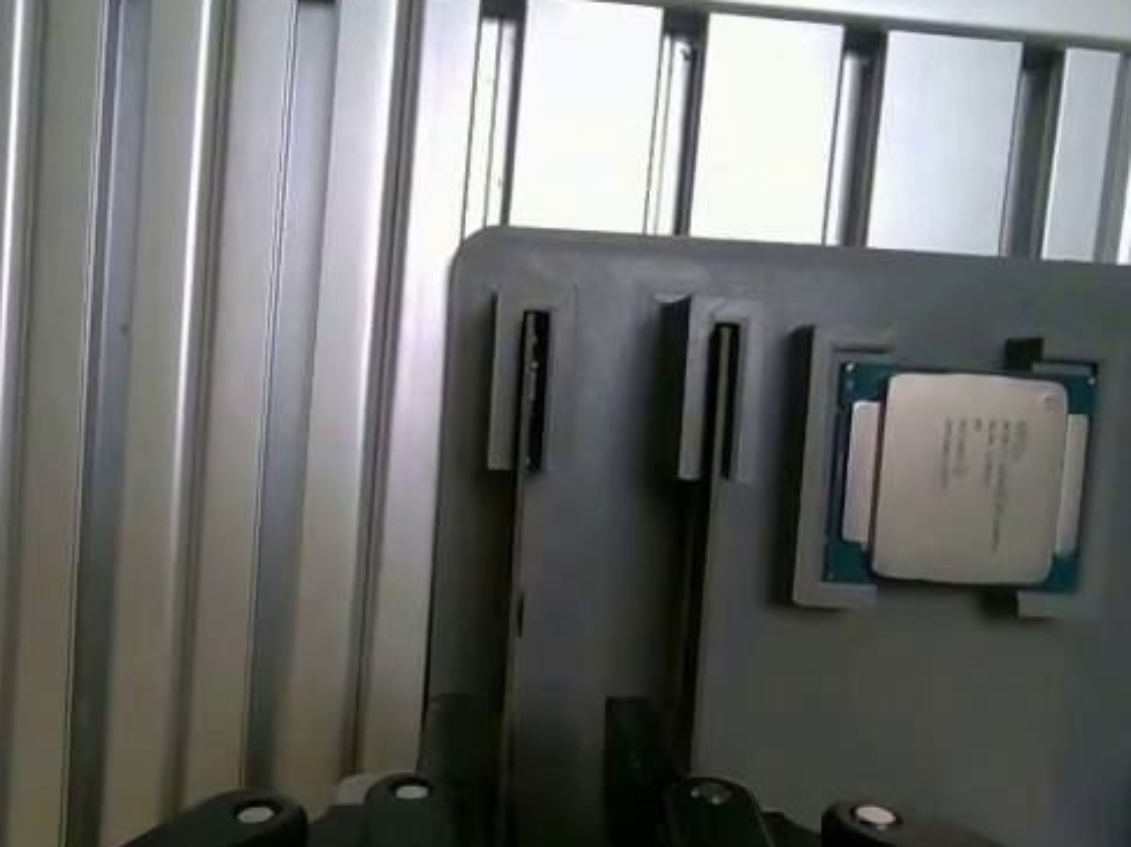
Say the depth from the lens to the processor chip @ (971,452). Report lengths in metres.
around 0.183 m
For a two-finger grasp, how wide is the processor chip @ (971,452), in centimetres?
around 3.8 cm
